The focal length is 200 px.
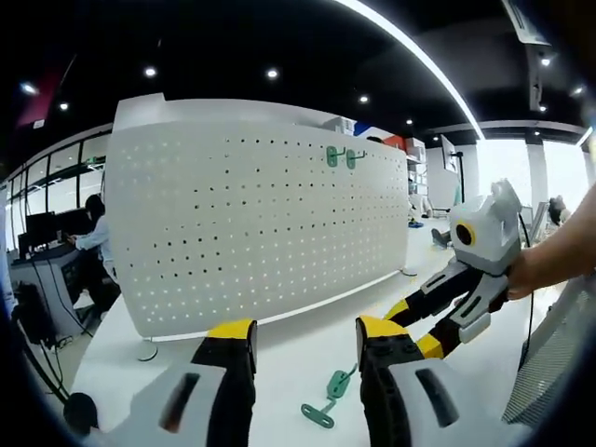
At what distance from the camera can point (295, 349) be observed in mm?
275

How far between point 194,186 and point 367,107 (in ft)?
12.929

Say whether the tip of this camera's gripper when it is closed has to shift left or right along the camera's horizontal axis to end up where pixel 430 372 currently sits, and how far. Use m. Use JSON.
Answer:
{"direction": "right", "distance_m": 0.047}

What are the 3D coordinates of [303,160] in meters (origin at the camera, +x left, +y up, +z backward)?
(0.000, 0.125, -0.350)

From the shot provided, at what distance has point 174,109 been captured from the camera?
6.316ft

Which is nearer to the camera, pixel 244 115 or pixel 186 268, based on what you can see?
pixel 186 268

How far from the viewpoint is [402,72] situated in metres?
2.045

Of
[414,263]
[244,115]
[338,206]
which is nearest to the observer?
[338,206]

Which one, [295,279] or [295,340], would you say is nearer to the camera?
[295,340]

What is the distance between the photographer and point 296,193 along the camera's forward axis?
353 mm

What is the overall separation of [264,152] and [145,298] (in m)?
0.326

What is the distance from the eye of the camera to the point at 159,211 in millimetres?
242

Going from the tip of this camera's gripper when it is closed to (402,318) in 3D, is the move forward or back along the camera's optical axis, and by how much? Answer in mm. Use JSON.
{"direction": "forward", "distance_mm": 54}

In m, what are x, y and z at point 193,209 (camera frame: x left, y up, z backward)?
(0.169, 0.029, -0.269)

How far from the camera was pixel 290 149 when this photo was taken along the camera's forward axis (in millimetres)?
334

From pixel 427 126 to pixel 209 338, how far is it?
17.859ft

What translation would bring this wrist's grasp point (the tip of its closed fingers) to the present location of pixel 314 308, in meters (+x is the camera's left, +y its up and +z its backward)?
(-0.027, -0.123, -0.276)

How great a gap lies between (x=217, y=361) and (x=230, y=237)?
26.2 centimetres

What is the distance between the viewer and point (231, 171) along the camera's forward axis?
291 mm

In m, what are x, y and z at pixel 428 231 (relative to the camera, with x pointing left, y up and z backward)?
(-0.840, -0.023, -1.124)

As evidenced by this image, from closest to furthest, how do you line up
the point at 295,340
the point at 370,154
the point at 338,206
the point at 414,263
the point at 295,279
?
the point at 295,340, the point at 295,279, the point at 338,206, the point at 370,154, the point at 414,263

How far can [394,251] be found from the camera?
0.529 m

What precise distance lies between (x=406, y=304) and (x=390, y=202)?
1.188 ft

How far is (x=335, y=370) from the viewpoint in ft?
0.737

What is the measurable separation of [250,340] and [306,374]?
0.679 ft

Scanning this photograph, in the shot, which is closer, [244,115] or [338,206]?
[338,206]

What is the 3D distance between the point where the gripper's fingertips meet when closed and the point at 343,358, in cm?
20.1
